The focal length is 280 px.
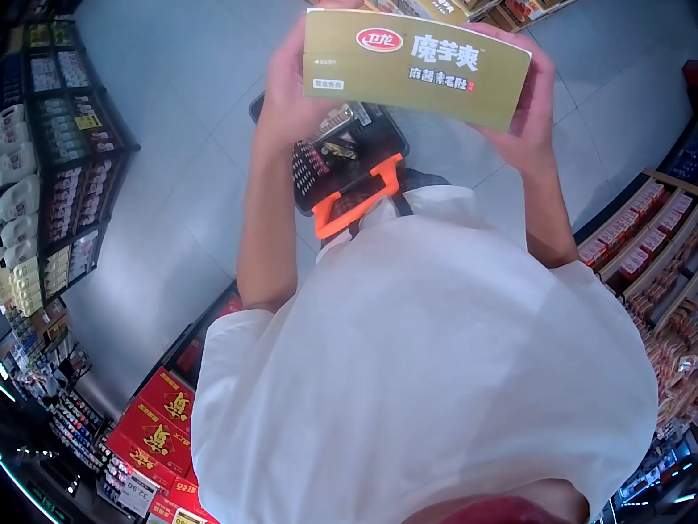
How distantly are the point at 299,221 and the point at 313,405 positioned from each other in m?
0.66

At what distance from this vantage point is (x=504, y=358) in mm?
172

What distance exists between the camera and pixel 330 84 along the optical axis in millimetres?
142

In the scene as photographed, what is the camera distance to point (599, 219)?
4.151 feet

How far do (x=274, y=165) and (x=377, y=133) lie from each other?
102.5 centimetres

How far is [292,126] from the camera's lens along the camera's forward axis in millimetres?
217

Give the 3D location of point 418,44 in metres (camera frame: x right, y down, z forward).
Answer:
(0.037, -0.120, 0.114)

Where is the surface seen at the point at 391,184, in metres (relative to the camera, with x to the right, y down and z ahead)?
(0.093, -0.170, 0.592)

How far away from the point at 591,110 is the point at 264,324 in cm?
190.8

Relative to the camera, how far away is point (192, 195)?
144.0cm

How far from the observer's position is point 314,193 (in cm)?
93.4

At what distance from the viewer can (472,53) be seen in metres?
0.11

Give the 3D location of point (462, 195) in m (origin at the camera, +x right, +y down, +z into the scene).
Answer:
(0.222, -0.130, 0.500)

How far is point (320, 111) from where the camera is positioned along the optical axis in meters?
0.20

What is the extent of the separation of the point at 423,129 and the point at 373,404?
128.7 centimetres

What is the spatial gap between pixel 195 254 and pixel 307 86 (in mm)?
1776

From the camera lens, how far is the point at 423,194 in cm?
50.7
